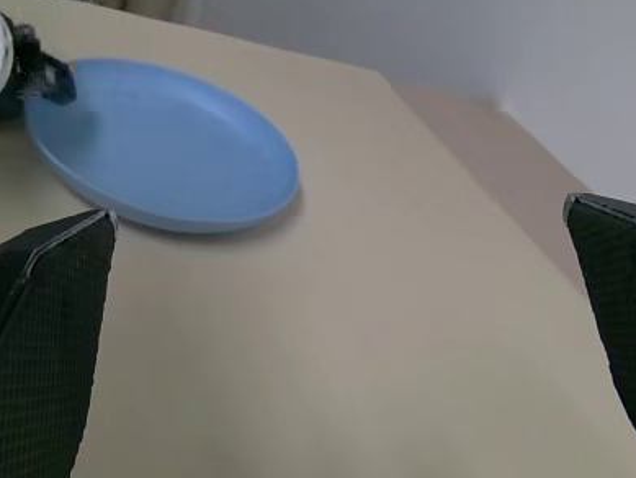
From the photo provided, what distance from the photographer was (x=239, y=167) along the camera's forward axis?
0.465 meters

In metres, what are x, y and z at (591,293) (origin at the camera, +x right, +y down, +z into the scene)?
(0.041, 0.008, 0.100)

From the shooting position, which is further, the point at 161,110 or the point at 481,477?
the point at 161,110

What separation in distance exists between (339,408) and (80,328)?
10.42 inches

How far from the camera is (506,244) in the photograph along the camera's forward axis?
554 mm

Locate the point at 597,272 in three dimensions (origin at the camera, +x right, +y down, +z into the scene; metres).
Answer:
(0.040, 0.005, 0.096)

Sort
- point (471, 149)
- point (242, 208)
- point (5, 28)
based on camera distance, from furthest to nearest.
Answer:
point (471, 149) > point (242, 208) > point (5, 28)

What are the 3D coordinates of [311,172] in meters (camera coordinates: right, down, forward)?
(-0.006, -0.055, 0.525)

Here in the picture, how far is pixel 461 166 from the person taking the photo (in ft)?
2.142

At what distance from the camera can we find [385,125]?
0.659 m

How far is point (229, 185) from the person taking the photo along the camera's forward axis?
1.453ft

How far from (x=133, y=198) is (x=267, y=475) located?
0.599ft

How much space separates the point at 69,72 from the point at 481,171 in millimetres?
426

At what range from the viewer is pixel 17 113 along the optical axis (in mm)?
402

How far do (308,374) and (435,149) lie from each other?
1.244 feet

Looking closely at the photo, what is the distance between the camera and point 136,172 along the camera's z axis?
1.343 feet

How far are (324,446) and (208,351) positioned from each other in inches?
2.87

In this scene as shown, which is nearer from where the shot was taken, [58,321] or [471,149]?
[58,321]

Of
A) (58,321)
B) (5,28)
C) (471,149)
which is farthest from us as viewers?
(471,149)

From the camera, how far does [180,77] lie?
0.506 m

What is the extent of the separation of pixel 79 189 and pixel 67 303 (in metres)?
0.307

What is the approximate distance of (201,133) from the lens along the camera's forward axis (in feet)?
1.588

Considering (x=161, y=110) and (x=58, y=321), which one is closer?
(x=58, y=321)
